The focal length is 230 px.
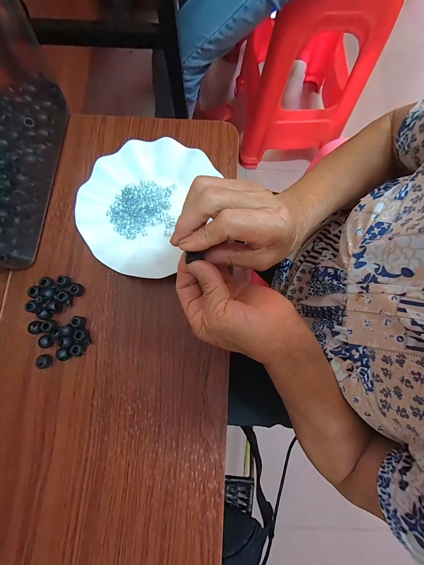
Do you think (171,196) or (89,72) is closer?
(171,196)

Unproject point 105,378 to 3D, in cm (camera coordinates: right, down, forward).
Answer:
(-12.7, 11.5, 27.9)

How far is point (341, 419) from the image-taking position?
22.0 centimetres

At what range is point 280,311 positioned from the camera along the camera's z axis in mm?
194

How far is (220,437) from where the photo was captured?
0.875ft

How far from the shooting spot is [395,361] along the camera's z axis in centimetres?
17.8

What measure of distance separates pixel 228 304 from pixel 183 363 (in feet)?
0.423

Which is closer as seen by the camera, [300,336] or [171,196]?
[300,336]

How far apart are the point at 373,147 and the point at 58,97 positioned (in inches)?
16.16

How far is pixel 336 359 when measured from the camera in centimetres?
22.8

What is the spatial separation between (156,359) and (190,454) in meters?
0.110

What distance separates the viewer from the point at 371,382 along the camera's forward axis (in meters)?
0.198

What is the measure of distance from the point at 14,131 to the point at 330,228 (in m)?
0.450

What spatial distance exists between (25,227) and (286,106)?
4.050 feet

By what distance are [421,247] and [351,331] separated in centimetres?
8.8

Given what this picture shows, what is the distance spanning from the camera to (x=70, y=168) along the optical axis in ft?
1.111

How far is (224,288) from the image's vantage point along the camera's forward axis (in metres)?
0.194

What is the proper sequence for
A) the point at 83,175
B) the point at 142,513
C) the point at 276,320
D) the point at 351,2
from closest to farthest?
the point at 276,320
the point at 142,513
the point at 83,175
the point at 351,2

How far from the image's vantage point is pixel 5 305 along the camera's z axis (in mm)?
301

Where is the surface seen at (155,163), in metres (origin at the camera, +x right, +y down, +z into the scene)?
(-0.077, -0.162, 0.317)

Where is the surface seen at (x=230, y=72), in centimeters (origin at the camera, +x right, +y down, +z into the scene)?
(8.9, -100.1, 111.2)

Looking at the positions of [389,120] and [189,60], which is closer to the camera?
[389,120]

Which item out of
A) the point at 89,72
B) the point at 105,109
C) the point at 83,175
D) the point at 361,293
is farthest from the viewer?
the point at 105,109
